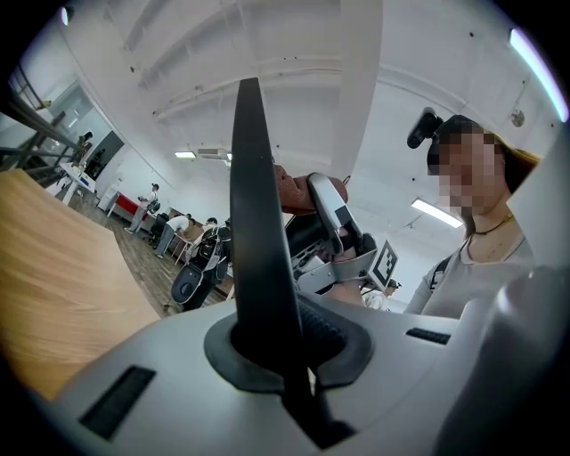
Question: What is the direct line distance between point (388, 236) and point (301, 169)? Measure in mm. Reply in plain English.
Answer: The vector from point (388, 236) to point (301, 169) has a length of 2850 mm.

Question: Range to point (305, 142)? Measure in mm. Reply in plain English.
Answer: The camera is separated from point (305, 142) by 2520 mm.

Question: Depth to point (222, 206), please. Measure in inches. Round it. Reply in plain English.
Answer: Along the camera's viewing axis, point (222, 206) is 171 in out.

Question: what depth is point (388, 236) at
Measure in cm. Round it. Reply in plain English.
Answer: The depth of point (388, 236) is 298 cm.

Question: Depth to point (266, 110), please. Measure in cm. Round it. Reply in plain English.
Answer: Measured from the camera, point (266, 110) is 216 cm away.

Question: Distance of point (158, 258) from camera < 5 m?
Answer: yep

